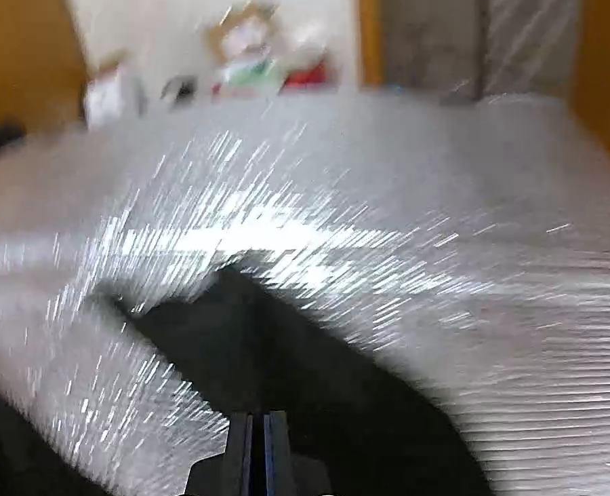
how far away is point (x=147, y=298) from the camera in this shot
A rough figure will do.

248 mm

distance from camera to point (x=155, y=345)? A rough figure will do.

218 mm

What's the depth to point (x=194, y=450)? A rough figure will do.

169 mm

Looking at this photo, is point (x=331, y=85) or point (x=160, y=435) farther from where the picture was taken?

point (x=331, y=85)

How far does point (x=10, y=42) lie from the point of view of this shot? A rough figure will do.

914 mm

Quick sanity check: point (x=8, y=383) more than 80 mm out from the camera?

yep

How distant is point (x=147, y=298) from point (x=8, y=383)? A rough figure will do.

108 mm

